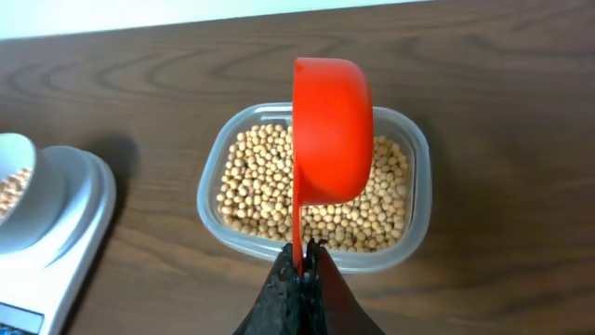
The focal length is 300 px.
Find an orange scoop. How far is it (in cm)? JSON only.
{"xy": [333, 120], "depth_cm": 10.2}
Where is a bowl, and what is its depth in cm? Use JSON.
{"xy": [30, 218], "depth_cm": 25.7}
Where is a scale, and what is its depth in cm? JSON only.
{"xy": [44, 270], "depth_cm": 28.2}
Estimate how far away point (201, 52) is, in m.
0.42
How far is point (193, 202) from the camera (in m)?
0.31
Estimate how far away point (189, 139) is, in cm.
35.0
